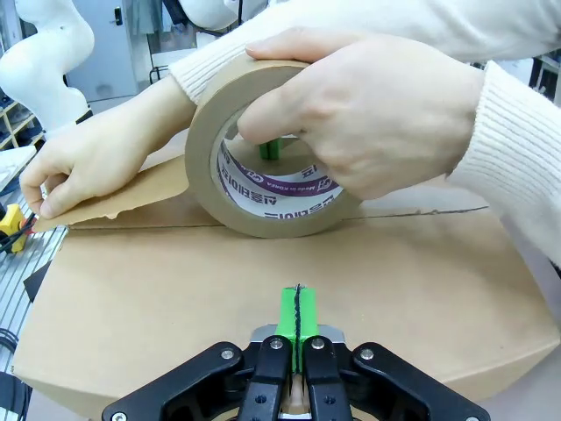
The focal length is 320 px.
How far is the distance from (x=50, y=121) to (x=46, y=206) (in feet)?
1.328

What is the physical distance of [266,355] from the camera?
0.318 ft

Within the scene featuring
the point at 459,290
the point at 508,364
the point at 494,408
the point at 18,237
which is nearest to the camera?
the point at 508,364

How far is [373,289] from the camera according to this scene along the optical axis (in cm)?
17.3

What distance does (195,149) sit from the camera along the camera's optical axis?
0.176 meters

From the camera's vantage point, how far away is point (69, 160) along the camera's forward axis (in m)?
0.202

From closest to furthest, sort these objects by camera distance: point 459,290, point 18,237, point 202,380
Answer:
point 202,380
point 459,290
point 18,237

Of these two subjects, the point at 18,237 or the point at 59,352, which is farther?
the point at 18,237

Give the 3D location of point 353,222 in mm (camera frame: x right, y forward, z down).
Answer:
(50, 216, 2)

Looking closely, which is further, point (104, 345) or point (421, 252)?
point (421, 252)

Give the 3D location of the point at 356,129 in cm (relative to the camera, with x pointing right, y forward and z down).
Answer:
(3.4, 13.9, -4.1)

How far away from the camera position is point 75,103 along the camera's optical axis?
503 millimetres

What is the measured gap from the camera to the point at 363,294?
0.171 m

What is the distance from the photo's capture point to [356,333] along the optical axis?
0.489 ft

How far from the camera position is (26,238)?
552mm

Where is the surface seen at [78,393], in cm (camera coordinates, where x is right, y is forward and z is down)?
(-10.9, 12.7, 9.3)

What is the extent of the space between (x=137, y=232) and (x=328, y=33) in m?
0.182

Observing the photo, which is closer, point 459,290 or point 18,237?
point 459,290

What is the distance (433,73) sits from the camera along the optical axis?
124mm

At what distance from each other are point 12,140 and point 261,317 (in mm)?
3332

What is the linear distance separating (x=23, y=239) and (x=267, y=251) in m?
0.653

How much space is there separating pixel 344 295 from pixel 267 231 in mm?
66

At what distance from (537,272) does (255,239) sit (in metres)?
0.346
